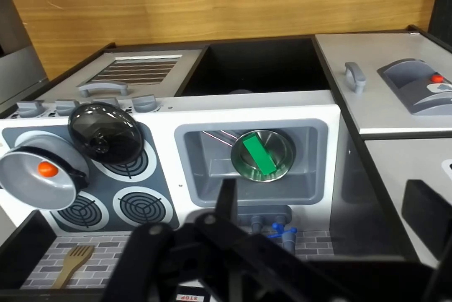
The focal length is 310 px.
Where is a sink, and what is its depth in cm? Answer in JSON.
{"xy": [198, 176], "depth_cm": 58.8}
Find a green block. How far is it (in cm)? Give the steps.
Location: (260, 154)
Endpoints: (247, 134), (271, 173)
Span in the image = sqrt((271 - 247)^2 + (173 - 134)^2) = 46 px
Physical span: about 9.4 cm
Depth = focal length * physical span / span in the image = 310 * 9.4 / 46 = 63.3 cm
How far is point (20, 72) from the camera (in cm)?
102.8
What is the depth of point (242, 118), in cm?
49.5
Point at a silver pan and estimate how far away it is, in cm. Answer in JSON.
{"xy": [285, 147], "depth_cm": 59.9}
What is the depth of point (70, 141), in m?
0.52
